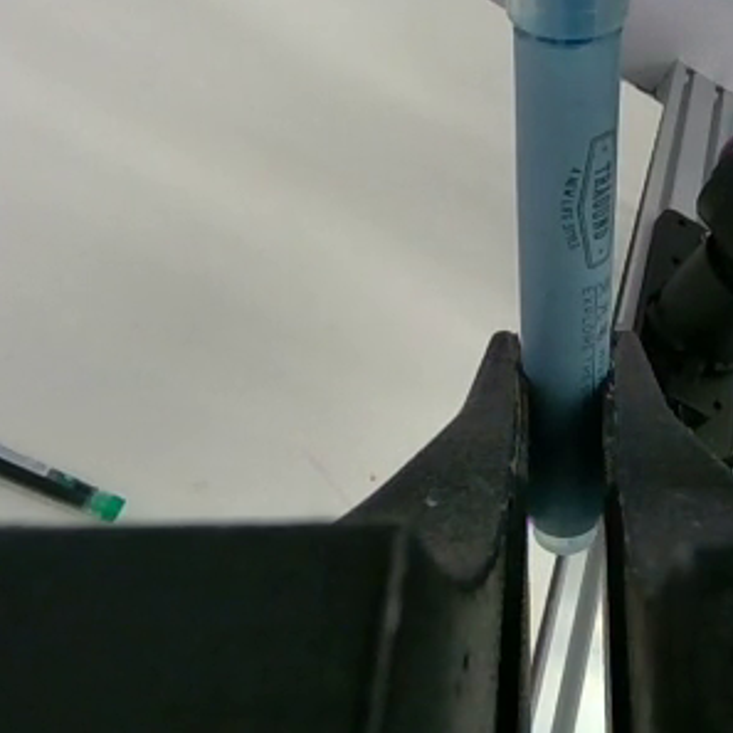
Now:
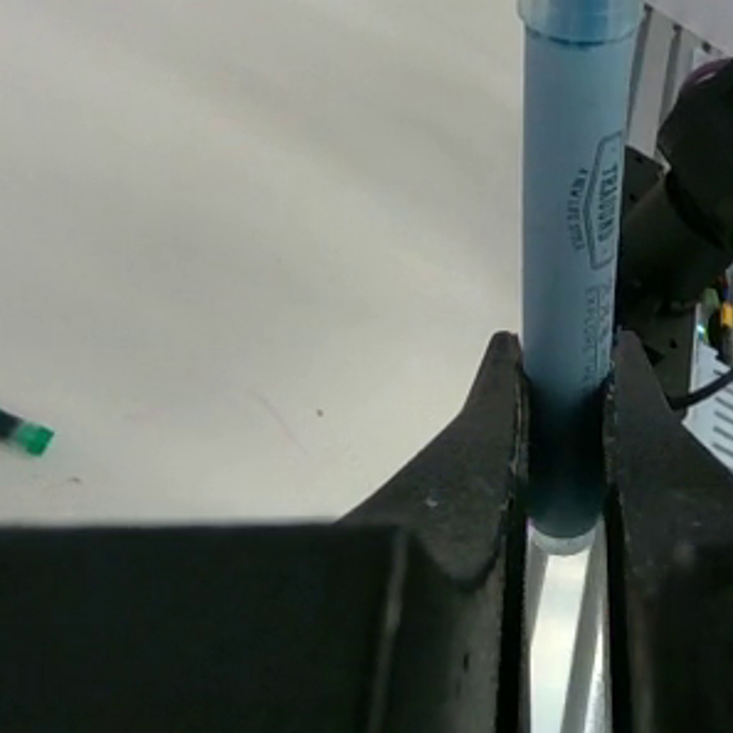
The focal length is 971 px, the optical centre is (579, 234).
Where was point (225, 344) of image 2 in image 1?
[283, 413]
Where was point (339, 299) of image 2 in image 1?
[391, 367]
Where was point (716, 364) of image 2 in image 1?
out of view
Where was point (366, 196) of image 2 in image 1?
[417, 266]
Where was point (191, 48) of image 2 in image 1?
[252, 129]
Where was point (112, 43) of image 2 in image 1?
[179, 127]
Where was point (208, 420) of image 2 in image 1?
[267, 487]
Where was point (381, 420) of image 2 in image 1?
hidden
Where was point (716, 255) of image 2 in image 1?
out of view
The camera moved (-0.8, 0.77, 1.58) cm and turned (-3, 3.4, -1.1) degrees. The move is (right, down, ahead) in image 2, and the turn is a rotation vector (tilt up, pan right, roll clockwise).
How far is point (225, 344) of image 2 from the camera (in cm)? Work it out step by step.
Same point in image 1: (283, 413)
Lens distortion: small
Without the rotation = (283, 413) rotated by (3, -3.4, 1.1) degrees = (219, 358)
Shift in y = 358 - 344 = 14 px
Pixels from centre = 358 - 234 = 124 px
Depth = (focal length × move down - pixels from centre × move ahead) / shift = (971 × 0.77 - 124 × 1.58) / 14 = (747.67 - 195.92) / 14 = 551.75 / 14 = 39.4 cm
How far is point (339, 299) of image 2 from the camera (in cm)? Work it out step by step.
Same point in image 1: (391, 367)
Lens distortion: small
Without the rotation = (391, 367) rotated by (3, -3.4, 1.1) degrees = (330, 313)
Shift in y = 313 - 299 = 14 px
Pixels from centre = 313 - 234 = 79 px
Depth = (focal length × move down - pixels from centre × move ahead) / shift = (971 × 0.77 - 79 × 1.58) / 14 = (747.67 - 124.82) / 14 = 622.85 / 14 = 44.5 cm
